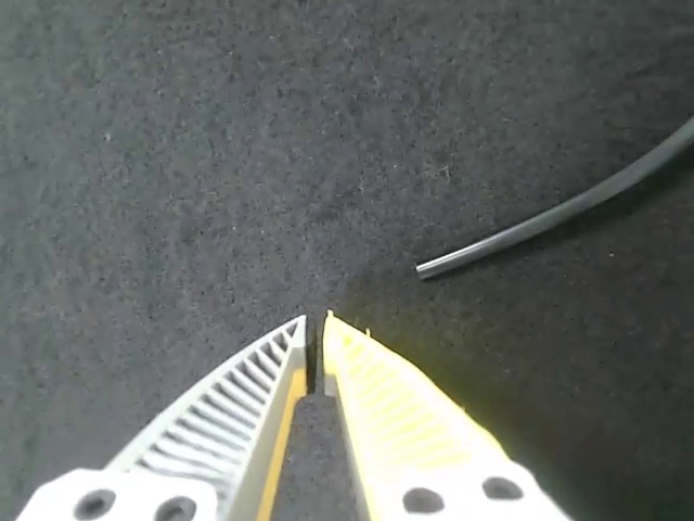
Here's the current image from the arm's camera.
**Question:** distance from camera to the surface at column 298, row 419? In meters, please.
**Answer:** 0.141 meters.

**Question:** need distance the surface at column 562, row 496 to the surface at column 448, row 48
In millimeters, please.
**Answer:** 122 millimeters.

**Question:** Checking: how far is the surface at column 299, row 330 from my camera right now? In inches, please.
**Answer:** 4.7 inches.

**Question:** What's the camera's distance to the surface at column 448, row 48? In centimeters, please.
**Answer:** 14.0 centimeters.

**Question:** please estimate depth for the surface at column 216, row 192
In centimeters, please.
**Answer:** 15.3 centimeters.

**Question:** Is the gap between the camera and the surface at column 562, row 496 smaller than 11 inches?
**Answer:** Yes.

